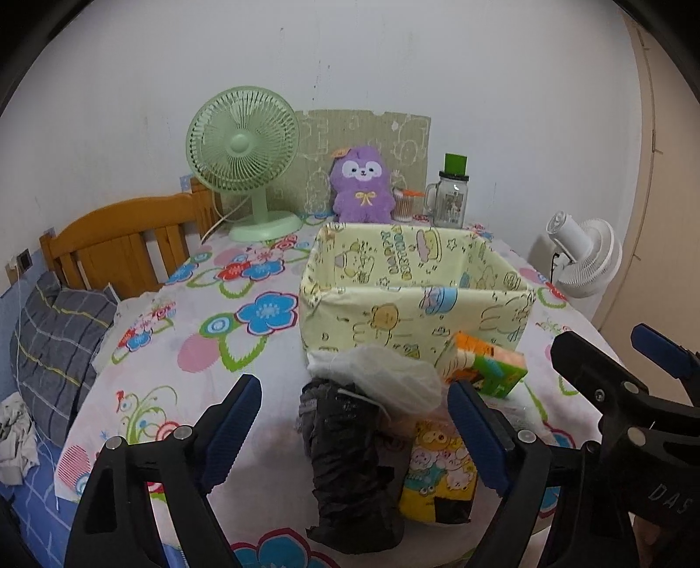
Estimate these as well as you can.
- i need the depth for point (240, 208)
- 68.0 cm.
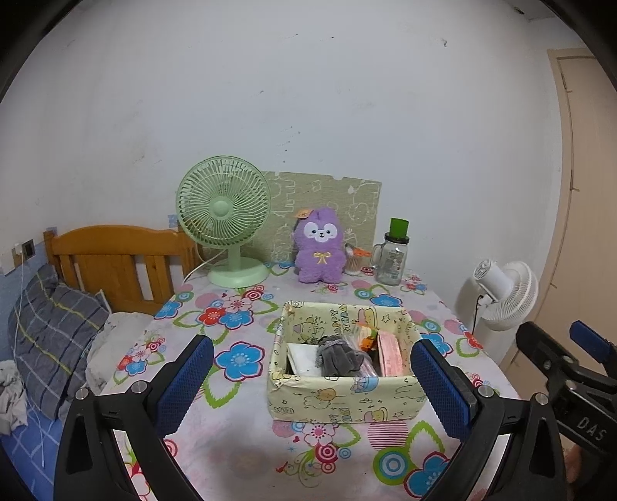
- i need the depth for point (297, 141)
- 63.7 cm.
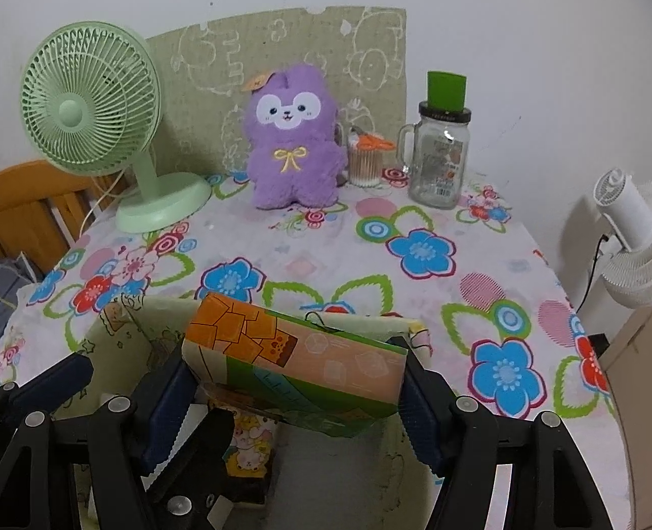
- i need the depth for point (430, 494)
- 9.2 cm.
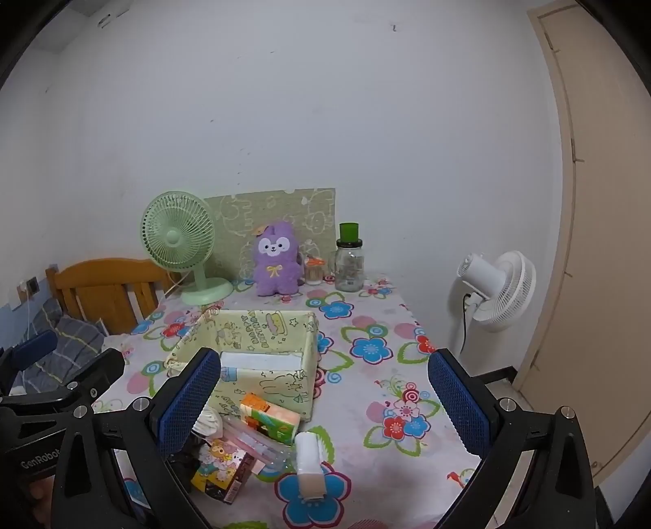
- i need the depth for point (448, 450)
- 24.1 cm.
